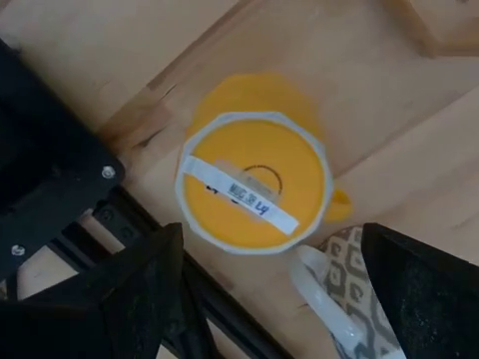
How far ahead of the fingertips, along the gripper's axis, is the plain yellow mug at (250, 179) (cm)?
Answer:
4.0
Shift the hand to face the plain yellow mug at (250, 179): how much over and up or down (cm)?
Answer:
0.9 left, 0.7 up
